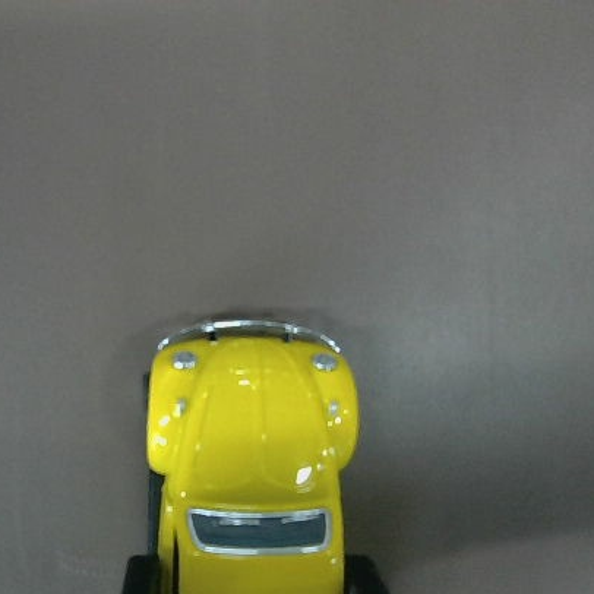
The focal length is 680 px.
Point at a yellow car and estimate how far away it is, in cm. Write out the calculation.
Location: (252, 430)
Edges: (160, 511), (341, 511)
Size in pixels = 341 - 160 = 181 px
True size ≈ 3.9 cm
Distance from the camera = focal length * true size / size in pixels = 680 * 3.9 / 181 = 14.7 cm
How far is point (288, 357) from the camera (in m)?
0.15
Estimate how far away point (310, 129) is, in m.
0.16
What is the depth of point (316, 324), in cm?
16.6
